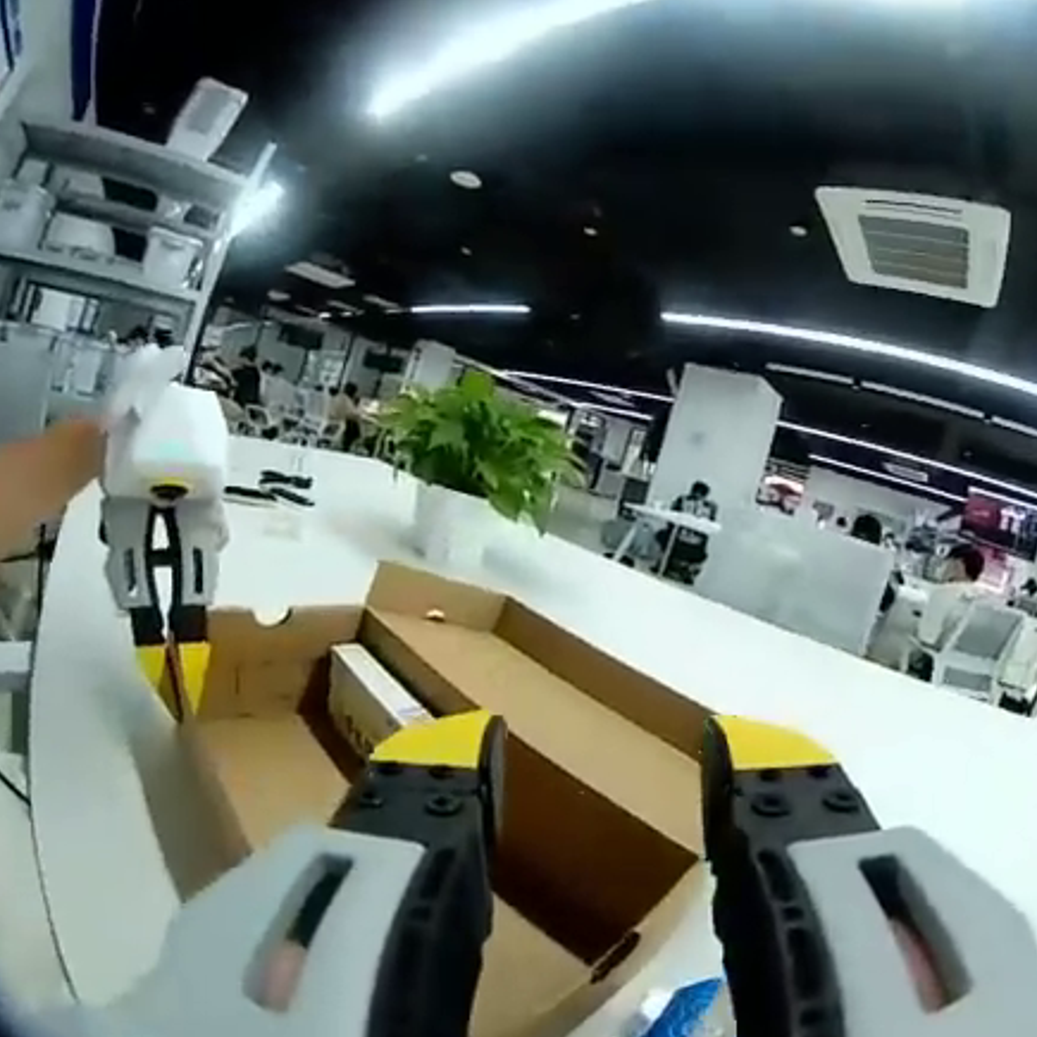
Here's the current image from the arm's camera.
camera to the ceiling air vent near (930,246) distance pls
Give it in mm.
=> 1822
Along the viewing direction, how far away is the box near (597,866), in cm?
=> 20.4
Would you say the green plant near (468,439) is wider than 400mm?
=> No.
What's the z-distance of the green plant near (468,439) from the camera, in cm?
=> 78.8
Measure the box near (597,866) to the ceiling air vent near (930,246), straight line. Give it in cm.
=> 273.8
